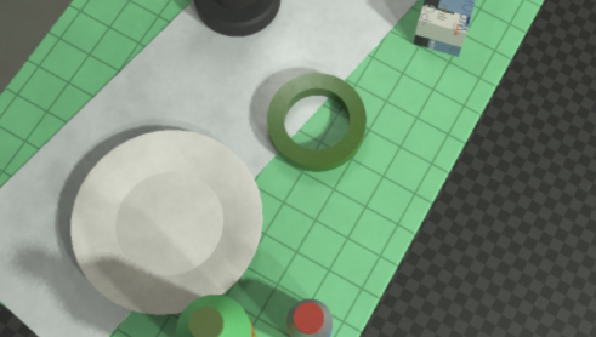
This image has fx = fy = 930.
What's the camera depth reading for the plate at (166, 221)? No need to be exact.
1063 mm
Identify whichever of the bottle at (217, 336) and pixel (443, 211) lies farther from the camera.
pixel (443, 211)
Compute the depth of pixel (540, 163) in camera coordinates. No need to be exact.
1777 mm
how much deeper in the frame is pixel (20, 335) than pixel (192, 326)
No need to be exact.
862 mm
